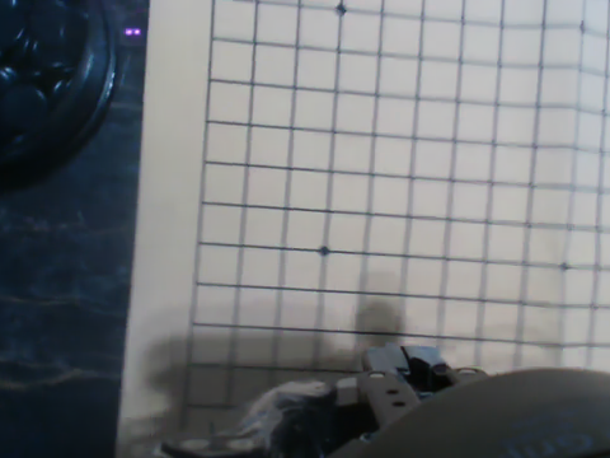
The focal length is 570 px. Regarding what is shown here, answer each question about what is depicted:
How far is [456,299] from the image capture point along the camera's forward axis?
336 mm

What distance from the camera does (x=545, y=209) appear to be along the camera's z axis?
1.116ft

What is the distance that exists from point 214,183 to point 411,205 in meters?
0.113

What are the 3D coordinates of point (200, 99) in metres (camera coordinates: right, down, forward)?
(-0.058, -0.071, 0.318)

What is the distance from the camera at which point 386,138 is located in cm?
33.0

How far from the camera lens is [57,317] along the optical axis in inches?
12.30

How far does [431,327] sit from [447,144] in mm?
106

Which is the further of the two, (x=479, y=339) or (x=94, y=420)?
(x=479, y=339)

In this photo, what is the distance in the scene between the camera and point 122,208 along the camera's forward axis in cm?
31.4

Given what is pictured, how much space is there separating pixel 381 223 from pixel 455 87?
0.089 meters

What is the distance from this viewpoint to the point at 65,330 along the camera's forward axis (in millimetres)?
313

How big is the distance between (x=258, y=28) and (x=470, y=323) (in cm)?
20.7

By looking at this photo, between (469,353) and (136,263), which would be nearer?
(136,263)

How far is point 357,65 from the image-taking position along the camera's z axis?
1.074 ft

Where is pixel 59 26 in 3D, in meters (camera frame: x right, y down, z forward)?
(-0.113, -0.093, 0.266)

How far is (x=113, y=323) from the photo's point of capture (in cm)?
31.6

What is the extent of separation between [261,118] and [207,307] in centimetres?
10.9

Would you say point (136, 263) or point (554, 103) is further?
point (554, 103)

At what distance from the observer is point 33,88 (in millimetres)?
268

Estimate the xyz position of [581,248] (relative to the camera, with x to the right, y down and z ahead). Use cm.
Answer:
(16.4, 1.2, 34.3)

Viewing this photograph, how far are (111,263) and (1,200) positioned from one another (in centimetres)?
6.6
